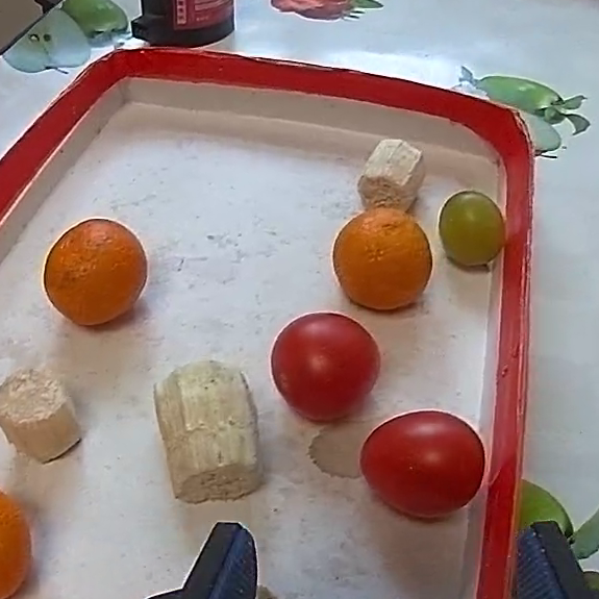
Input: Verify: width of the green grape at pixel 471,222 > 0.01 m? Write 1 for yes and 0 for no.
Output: 1
